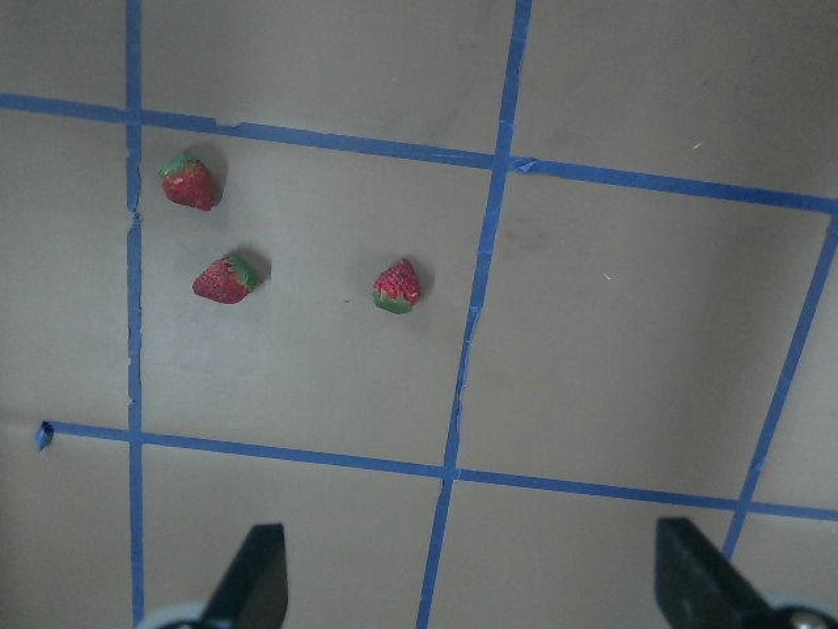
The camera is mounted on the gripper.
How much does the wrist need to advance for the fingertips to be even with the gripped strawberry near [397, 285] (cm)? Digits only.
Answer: 24.5
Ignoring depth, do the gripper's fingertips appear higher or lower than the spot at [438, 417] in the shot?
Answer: lower
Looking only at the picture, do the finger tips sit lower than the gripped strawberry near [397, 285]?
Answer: yes
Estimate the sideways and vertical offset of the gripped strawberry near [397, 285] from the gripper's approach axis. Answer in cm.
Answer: 3.0 to the left / 5.3 up
